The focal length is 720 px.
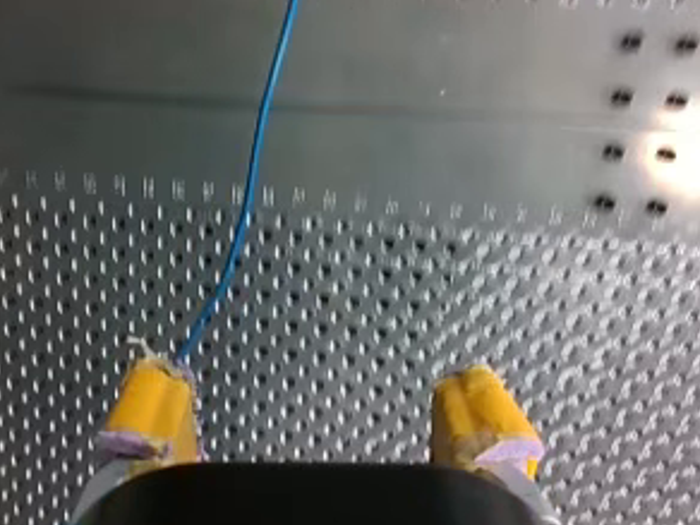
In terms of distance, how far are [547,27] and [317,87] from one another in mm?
137

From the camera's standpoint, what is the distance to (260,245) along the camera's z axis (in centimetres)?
47.0

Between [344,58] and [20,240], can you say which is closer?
[344,58]

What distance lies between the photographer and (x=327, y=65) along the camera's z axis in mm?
441

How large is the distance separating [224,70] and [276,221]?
99mm

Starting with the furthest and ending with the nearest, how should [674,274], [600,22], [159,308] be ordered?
[159,308], [674,274], [600,22]

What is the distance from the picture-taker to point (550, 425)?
484mm

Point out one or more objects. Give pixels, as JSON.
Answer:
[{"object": "blue cable", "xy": [248, 200]}]

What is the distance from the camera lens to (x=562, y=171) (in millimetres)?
446

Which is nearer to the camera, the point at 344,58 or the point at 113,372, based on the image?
the point at 344,58

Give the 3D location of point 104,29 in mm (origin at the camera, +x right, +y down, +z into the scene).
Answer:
(-153, -145, 446)

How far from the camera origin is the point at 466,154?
1.469ft

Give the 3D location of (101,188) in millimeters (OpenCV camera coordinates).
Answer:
(-164, -49, 469)

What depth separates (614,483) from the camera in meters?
0.490

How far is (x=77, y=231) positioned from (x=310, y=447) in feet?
0.714

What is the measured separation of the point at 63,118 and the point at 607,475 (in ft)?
1.403

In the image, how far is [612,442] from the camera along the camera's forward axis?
48.4 cm

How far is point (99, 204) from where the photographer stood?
473mm
